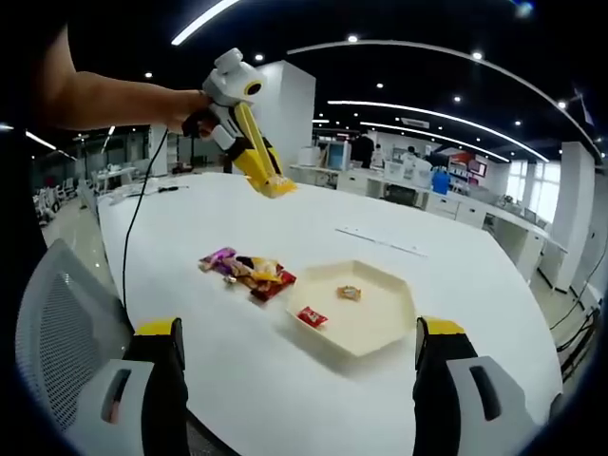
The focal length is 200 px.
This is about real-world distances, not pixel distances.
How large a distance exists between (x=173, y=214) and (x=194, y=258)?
0.39 meters

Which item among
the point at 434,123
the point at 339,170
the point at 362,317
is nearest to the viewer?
the point at 362,317

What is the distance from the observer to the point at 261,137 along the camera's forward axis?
10.72 inches

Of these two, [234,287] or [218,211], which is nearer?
[234,287]

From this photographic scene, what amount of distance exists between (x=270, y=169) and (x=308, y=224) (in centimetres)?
39.1

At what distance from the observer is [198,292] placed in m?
0.31

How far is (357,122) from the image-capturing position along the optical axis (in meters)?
5.50

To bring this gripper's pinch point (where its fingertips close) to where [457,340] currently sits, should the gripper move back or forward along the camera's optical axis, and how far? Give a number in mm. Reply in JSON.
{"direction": "back", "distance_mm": 71}

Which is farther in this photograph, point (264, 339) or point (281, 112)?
point (281, 112)

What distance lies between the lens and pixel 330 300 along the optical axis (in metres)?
0.32

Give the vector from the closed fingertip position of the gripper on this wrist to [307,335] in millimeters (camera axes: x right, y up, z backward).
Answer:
(-2, -89, -124)

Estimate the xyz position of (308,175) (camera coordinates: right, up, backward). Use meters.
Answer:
(0.122, 0.900, -3.116)

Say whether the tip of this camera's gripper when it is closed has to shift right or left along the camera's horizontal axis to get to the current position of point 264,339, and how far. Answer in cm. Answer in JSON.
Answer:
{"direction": "left", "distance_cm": 6.0}

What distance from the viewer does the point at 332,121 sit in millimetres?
5674

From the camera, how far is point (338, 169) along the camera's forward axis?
2.48m

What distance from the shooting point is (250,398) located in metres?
0.16

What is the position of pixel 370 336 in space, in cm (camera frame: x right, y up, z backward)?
(9.8, -14.9, -24.5)

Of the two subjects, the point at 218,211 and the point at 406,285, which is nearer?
the point at 406,285

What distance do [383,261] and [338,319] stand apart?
0.24 meters

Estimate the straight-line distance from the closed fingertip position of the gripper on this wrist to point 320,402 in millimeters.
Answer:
133

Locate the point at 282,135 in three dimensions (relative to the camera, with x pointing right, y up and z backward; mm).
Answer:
(-275, 1475, -2818)

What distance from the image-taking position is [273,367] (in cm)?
20.0

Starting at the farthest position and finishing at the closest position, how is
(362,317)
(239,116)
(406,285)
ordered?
1. (406,285)
2. (362,317)
3. (239,116)

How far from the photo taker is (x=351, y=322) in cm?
27.2

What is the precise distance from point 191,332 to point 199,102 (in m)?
0.33

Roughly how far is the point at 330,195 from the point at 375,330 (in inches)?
36.07

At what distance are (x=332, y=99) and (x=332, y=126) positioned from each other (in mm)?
1235
